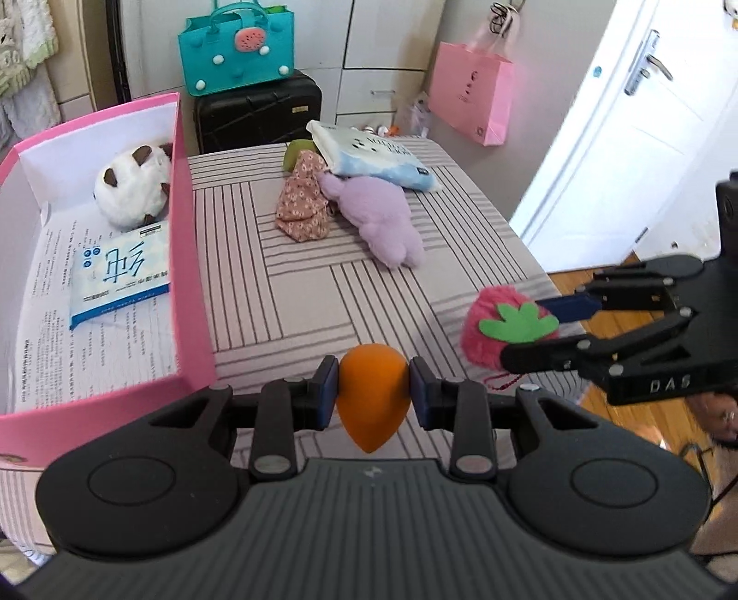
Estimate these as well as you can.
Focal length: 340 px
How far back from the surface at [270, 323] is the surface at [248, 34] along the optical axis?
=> 36.9 centimeters
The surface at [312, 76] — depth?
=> 98.0 centimeters
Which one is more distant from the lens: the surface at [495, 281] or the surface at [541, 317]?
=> the surface at [495, 281]
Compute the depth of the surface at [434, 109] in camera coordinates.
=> 103.0 centimeters
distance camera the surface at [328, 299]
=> 27.9 centimeters
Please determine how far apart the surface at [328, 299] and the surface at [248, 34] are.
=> 74.9 centimeters
